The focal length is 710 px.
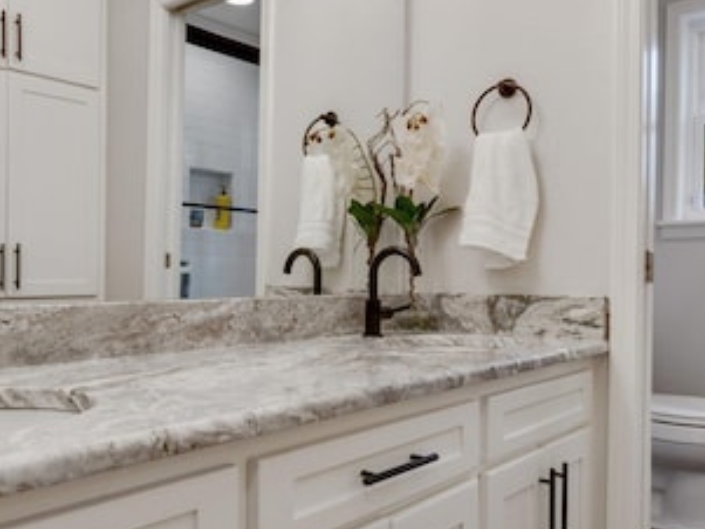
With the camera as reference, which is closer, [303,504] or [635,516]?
[303,504]

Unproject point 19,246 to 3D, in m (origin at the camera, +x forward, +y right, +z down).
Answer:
(1.16, -0.56, -0.03)

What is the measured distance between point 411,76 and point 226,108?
0.73 metres

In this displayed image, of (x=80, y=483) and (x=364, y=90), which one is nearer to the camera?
(x=80, y=483)

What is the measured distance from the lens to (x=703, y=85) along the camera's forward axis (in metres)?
3.24

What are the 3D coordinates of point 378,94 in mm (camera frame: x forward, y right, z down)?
(2047, 67, -484)

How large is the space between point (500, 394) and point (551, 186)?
69 centimetres

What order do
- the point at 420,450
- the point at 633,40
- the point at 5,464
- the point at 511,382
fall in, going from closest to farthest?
1. the point at 5,464
2. the point at 420,450
3. the point at 511,382
4. the point at 633,40

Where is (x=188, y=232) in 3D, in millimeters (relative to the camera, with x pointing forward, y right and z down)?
(1474, -347, -66)

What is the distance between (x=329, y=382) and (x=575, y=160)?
1.04 meters

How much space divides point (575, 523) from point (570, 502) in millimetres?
68

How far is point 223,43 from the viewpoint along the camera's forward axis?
1593 mm

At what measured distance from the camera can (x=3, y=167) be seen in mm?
1114

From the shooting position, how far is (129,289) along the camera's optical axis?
4.40 feet

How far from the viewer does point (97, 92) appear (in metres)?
1.25

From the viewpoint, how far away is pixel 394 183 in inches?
79.8

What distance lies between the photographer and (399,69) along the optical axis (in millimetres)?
2098

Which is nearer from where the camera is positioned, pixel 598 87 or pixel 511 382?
pixel 511 382

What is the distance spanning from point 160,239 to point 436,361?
59 centimetres

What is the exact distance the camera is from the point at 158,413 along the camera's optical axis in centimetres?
79

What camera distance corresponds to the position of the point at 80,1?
1225 millimetres

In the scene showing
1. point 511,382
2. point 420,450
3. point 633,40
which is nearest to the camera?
point 420,450

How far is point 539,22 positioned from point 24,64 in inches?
50.2
